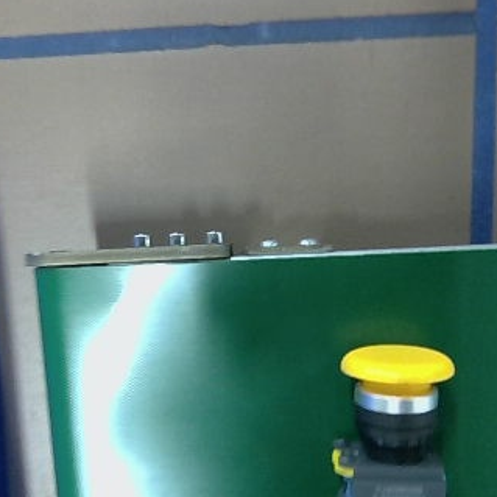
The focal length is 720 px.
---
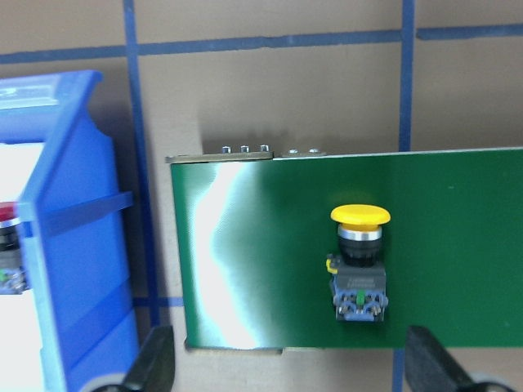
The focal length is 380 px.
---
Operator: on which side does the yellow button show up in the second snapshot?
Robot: right
